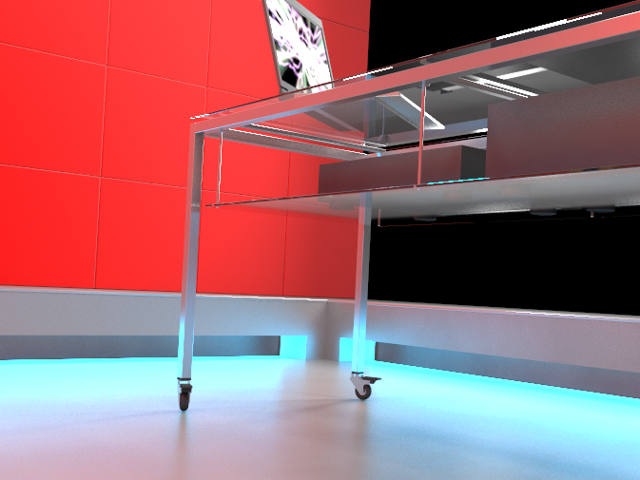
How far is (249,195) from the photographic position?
4304 millimetres

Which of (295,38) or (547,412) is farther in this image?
(547,412)

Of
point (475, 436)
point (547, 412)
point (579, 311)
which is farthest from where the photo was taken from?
point (579, 311)

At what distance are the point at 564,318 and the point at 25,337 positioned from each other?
6.10 feet

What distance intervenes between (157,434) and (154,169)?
2.49 meters

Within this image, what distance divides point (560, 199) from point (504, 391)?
1326mm

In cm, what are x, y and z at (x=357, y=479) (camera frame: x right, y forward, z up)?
(6, 132, -38)

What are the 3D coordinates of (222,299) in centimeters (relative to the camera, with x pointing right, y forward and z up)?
(-38, 328, -23)

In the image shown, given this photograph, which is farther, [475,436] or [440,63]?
[475,436]

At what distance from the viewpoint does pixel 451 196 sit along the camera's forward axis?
149 cm

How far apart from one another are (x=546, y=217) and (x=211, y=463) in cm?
87

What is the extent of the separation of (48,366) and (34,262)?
3.07ft

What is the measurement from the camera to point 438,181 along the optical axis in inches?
61.5

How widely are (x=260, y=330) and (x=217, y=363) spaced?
27 cm

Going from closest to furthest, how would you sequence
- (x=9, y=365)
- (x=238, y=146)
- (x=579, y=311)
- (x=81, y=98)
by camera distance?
(x=9, y=365)
(x=579, y=311)
(x=81, y=98)
(x=238, y=146)

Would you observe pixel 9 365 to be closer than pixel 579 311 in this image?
Yes

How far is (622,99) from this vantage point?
4.12 ft

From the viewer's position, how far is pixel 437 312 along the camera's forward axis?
3.04 metres

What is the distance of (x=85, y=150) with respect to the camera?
3811mm

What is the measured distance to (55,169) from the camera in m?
3.73

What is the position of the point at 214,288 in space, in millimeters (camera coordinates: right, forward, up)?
(-515, 4177, -239)

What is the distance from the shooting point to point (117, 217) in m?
3.89

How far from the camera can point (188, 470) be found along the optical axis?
4.42ft
